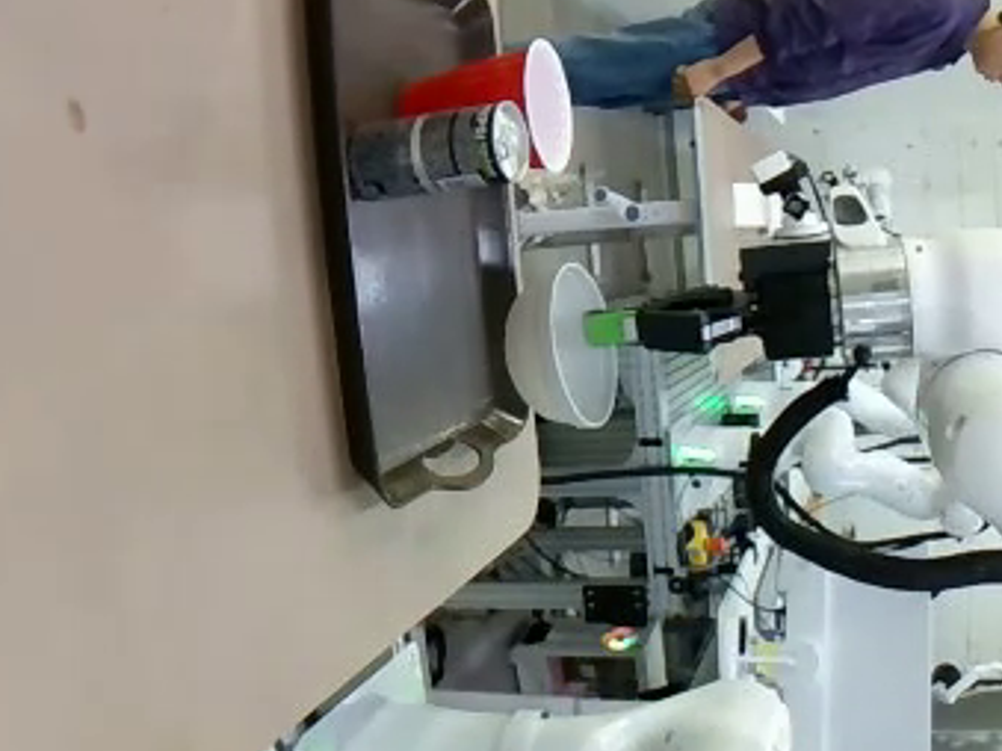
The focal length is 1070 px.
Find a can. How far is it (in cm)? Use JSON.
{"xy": [462, 149], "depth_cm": 62.9}
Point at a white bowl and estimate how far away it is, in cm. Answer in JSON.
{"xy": [548, 335], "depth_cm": 73.6}
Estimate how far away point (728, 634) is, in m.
2.06
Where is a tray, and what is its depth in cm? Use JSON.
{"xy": [424, 267], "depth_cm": 78.8}
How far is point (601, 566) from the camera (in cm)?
251.5
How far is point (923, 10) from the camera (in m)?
2.11
